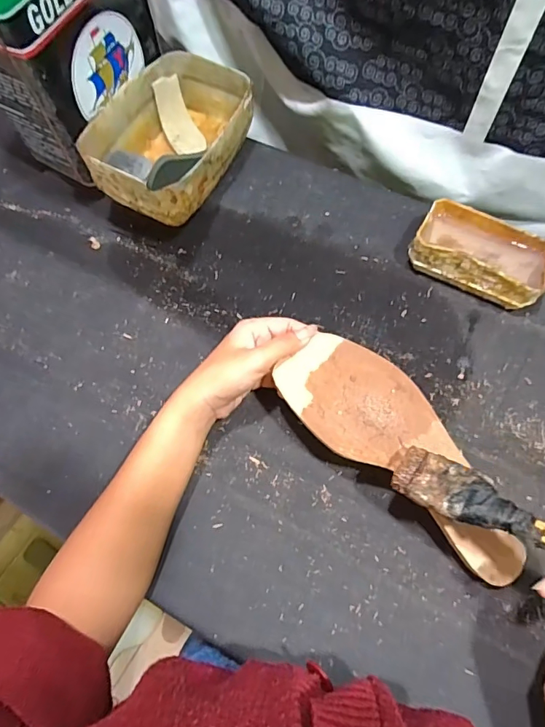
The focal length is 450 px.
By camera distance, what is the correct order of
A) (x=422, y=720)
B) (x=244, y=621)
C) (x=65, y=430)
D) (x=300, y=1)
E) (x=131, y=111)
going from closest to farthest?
(x=422, y=720)
(x=244, y=621)
(x=65, y=430)
(x=131, y=111)
(x=300, y=1)

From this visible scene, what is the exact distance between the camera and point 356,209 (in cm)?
48.9

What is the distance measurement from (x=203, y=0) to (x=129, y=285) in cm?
49.4

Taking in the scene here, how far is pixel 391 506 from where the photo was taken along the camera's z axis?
37.2cm

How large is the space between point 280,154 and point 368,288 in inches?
7.72

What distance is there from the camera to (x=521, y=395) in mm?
432

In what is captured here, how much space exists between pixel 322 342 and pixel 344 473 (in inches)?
4.47

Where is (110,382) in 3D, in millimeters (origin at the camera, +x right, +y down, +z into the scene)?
(-153, 18, 425)

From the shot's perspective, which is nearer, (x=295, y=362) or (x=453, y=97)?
(x=295, y=362)

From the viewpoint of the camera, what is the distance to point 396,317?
465 mm

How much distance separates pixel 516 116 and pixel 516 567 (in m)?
0.515

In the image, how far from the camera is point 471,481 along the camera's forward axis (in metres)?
0.298

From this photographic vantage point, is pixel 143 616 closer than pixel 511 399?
No

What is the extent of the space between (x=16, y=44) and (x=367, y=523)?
0.484 m

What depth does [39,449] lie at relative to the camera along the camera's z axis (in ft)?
1.301

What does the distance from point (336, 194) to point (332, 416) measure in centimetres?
27.3

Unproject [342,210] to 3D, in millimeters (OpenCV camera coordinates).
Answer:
(76, -167, 490)

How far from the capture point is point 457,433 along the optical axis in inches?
16.27

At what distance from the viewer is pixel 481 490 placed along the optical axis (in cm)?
29.4

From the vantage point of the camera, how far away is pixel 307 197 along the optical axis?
0.498m

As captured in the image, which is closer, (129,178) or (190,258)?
(129,178)

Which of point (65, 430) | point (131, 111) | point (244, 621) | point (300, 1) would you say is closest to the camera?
point (244, 621)

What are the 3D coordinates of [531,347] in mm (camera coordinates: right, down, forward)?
(249, -16, 432)
